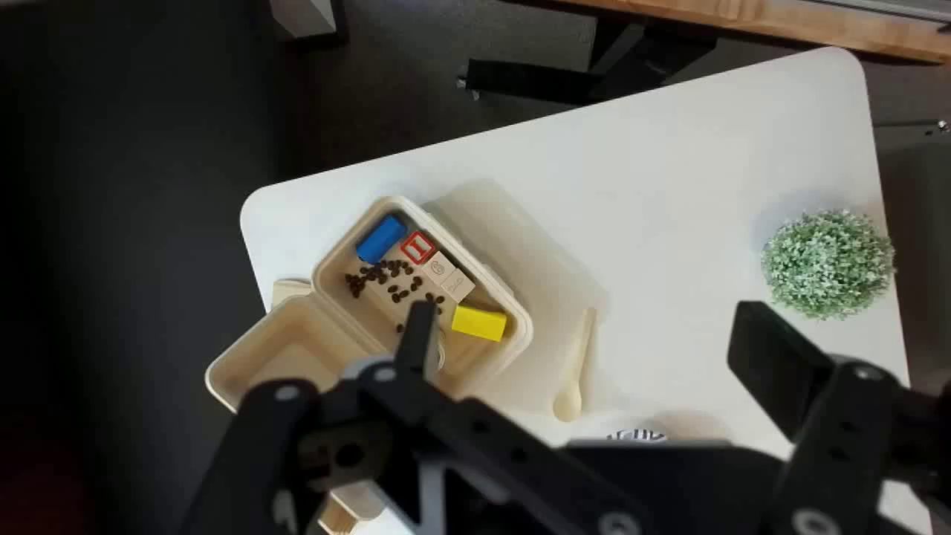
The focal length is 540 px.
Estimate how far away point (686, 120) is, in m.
0.64
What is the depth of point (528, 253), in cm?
66.3
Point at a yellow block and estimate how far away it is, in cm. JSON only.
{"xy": [477, 322], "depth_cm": 64.0}
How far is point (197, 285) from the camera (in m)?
0.92
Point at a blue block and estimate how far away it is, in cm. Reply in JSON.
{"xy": [388, 232], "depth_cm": 63.4}
